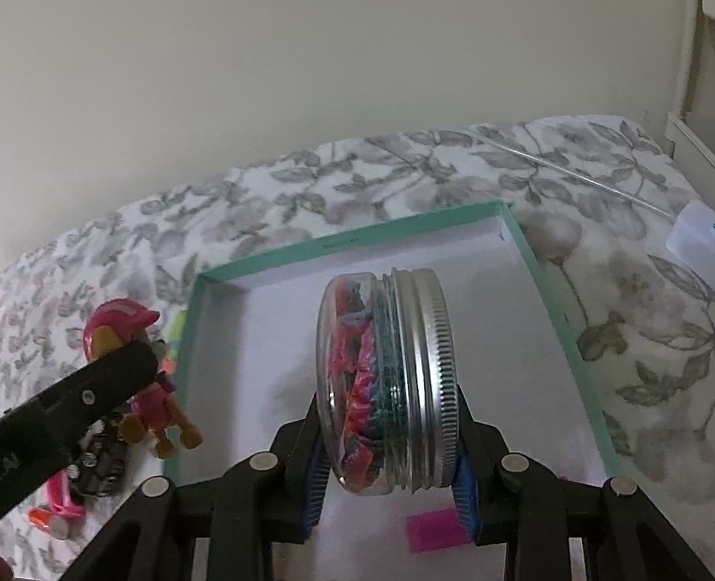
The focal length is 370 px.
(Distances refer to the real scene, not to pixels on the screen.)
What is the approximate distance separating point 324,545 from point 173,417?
99 millimetres

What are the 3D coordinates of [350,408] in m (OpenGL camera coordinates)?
(-0.002, -0.029, -0.087)

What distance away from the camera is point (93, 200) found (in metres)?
0.488

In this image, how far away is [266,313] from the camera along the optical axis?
26.3cm

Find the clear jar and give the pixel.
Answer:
[387,383]

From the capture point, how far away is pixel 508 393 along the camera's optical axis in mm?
184

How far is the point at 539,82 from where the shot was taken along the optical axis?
32.7cm

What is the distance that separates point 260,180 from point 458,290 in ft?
0.857

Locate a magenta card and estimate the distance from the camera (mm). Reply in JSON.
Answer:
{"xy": [433, 530], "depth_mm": 142}

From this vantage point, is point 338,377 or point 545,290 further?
point 545,290

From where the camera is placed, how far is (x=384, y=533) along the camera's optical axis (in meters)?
0.155

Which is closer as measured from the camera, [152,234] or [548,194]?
[548,194]

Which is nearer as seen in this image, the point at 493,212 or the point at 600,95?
the point at 493,212

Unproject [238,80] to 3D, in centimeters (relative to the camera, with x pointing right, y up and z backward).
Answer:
(-14.0, 23.9, -35.8)

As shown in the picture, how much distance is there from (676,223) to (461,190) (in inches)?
7.18

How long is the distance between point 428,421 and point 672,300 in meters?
0.224

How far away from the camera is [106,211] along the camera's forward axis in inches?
19.85

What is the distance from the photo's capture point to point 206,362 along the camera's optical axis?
9.64 inches

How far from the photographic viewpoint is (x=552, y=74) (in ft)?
1.043
